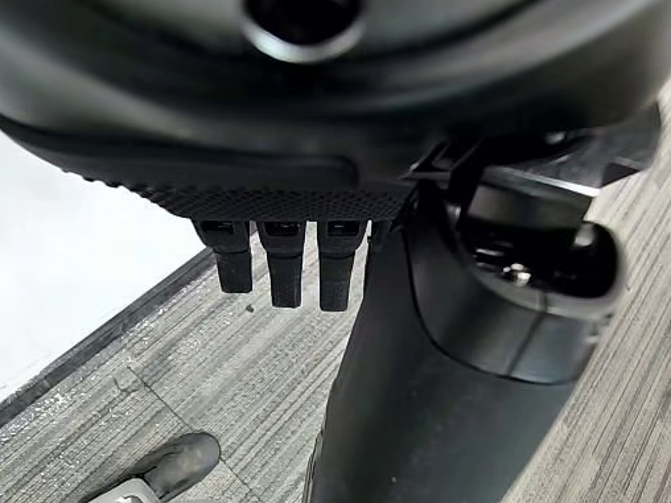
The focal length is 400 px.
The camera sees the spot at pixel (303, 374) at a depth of 64 centimetres.
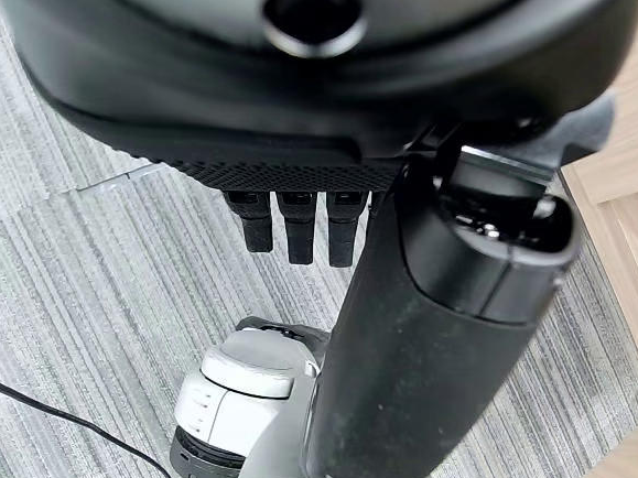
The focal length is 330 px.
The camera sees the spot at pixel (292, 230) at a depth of 16 centimetres.
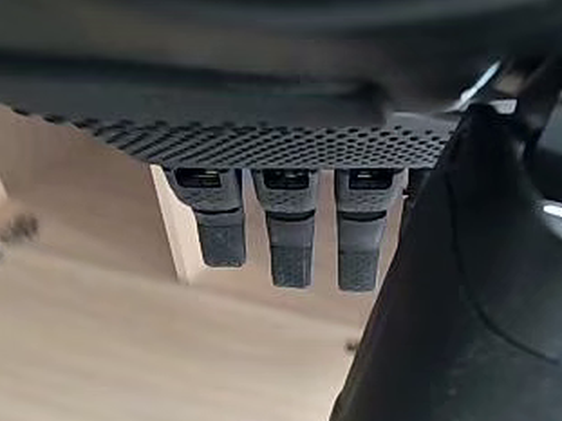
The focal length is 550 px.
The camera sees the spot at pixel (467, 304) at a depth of 6 centimetres.
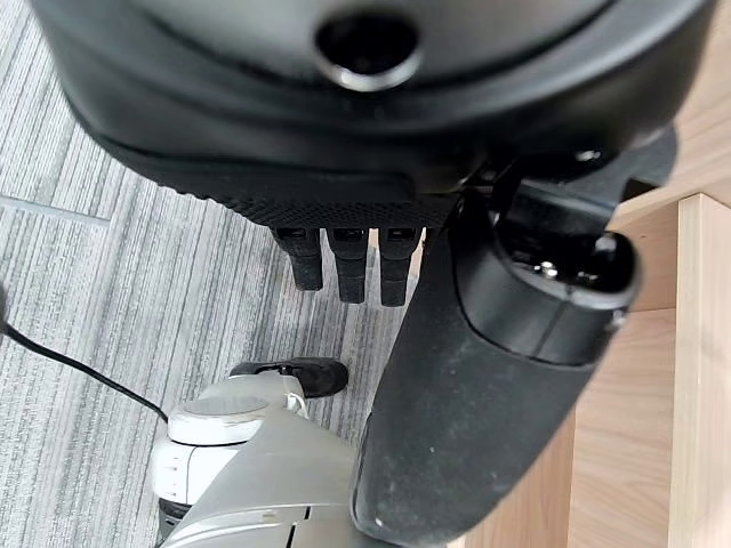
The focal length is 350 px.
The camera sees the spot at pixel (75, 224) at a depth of 51 centimetres.
